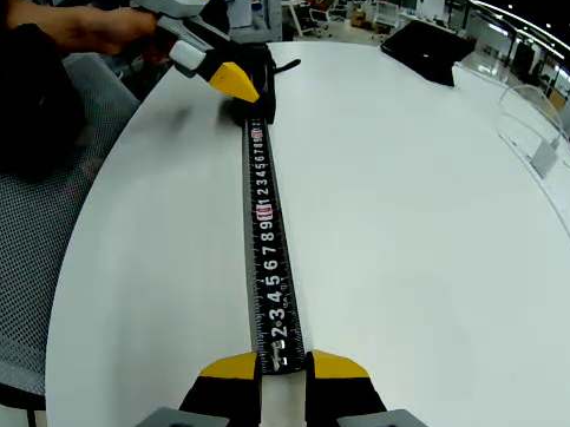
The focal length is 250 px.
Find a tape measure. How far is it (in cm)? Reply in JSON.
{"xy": [277, 336], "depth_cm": 11.6}
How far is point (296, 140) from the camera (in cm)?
23.6
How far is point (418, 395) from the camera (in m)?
0.11
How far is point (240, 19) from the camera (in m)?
0.87
